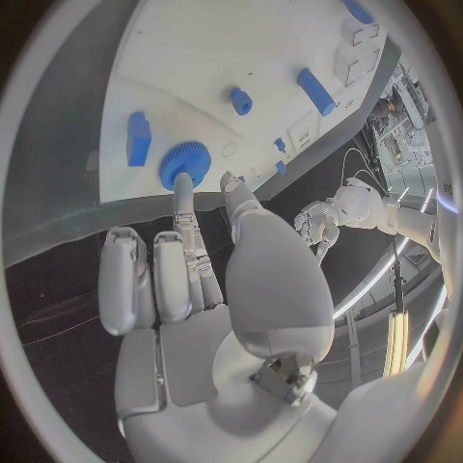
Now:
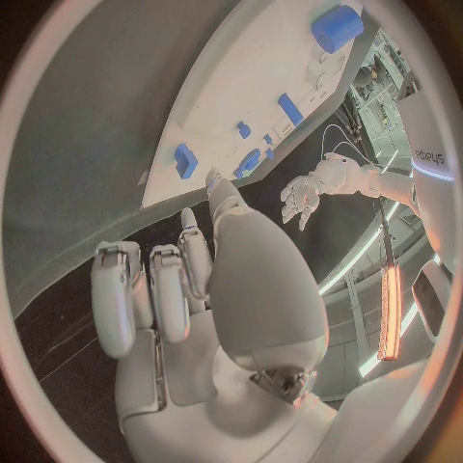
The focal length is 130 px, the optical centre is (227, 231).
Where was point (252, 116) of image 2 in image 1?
[257, 88]
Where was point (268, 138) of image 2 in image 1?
[281, 143]
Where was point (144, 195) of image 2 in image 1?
[99, 185]
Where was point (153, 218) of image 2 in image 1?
[126, 220]
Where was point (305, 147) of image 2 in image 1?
[319, 171]
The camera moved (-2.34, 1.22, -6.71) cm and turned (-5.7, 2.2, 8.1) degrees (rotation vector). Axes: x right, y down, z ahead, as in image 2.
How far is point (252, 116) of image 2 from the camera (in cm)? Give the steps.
Same point in image 1: (257, 88)
Lens distortion: too large to triangulate
Depth ≈ 14.0 cm
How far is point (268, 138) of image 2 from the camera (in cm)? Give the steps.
Same point in image 1: (281, 143)
Lens distortion: too large to triangulate
Depth ≈ 24.6 cm
